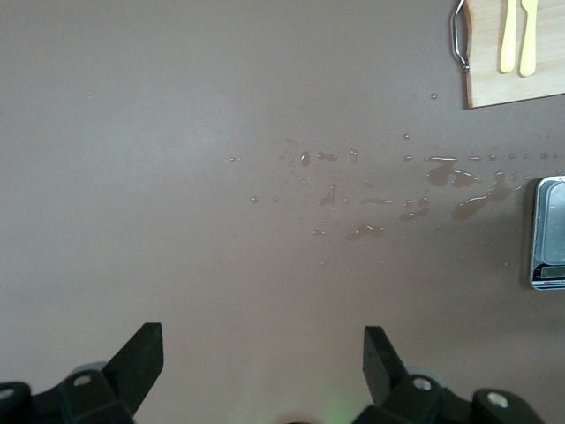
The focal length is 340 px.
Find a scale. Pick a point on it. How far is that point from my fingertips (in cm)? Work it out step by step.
Where the fingertips would meet: at (263, 345), depth: about 16.4 cm
Scale: at (548, 242), depth: about 57.3 cm
Forward = object depth - fingertip depth = 57.3 - 16.4 = 40.9 cm
Right of the fingertips: about 45.5 cm
Down from the fingertips: about -1.7 cm
Total distance = sqrt(forward^2 + right^2 + down^2) = sqrt(40.9^2 + 45.5^2 + (-1.7)^2) = 61.2 cm
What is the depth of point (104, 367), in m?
0.121
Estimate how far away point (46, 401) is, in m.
0.103
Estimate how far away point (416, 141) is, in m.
0.583
